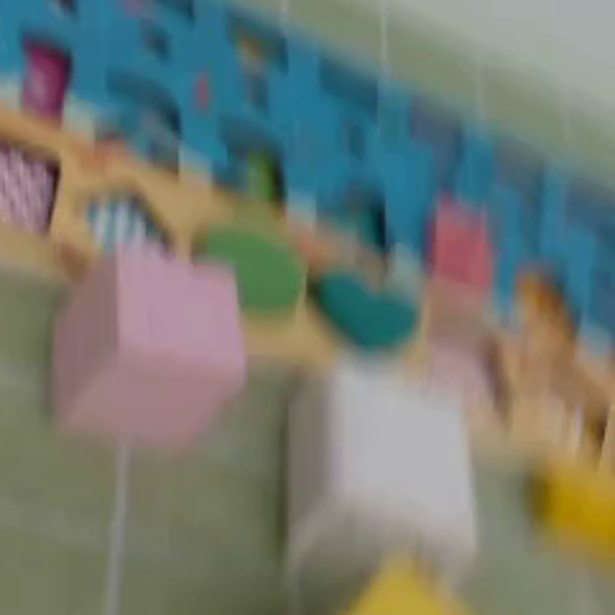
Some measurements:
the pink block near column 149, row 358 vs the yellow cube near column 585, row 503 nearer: The pink block.
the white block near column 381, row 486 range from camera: 39.7 centimeters.
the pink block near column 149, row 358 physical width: 4.7 centimeters.
